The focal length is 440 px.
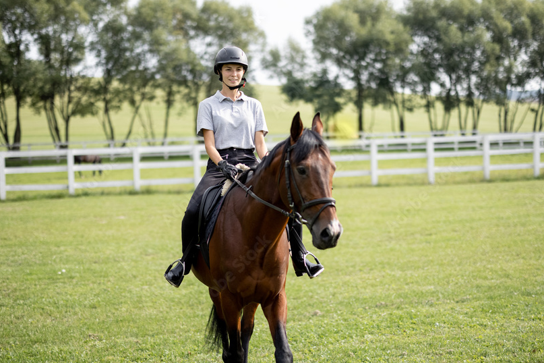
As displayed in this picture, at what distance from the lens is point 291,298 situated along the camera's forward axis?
21.4ft

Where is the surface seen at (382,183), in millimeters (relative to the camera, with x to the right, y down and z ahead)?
(4580, 72, 18365)

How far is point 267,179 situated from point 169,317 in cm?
329

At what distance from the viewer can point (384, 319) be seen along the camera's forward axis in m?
5.49

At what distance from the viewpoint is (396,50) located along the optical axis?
44139 millimetres

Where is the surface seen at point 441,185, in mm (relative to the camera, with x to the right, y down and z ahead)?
(6489, 171, 17038)

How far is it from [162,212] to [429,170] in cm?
1079

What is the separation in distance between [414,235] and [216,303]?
661cm

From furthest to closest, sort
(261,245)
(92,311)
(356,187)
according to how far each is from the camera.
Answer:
(356,187)
(92,311)
(261,245)

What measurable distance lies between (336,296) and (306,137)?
3.98 meters

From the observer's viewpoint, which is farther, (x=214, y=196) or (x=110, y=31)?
(x=110, y=31)

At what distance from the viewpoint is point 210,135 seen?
4101 mm

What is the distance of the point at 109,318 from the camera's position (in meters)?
5.80

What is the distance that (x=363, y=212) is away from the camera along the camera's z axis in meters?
12.5

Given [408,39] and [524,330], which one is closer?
[524,330]

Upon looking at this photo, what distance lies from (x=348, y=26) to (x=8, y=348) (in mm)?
42852

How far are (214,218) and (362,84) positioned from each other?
43932 mm

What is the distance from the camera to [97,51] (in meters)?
39.4

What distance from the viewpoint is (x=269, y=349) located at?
4.91 meters

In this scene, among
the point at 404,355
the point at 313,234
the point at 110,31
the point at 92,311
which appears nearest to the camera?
the point at 313,234

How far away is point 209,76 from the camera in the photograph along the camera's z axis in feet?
143

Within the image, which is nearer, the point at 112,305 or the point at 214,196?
the point at 214,196

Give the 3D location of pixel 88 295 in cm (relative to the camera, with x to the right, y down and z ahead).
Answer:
(-278, 173, 661)
